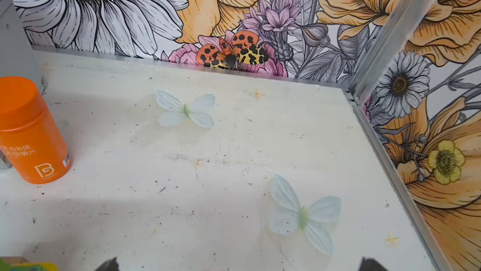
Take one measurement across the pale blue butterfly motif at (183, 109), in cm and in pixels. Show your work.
Physical size ~ 8.0 cm
Edges: (164, 109), (212, 110)
Size in pixels = sqrt((212 - 164)**2 + (110 - 109)**2) = 48 px
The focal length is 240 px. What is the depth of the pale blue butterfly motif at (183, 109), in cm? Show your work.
Distance = focal length * physical size / size in pixels = 240 * 8.0 / 48 = 40.0 cm
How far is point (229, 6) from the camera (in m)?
0.450
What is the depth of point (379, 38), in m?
0.506
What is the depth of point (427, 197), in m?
0.414
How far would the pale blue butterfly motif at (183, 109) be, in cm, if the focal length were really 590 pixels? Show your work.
Distance = focal length * physical size / size in pixels = 590 * 8.0 / 48 = 98.3 cm
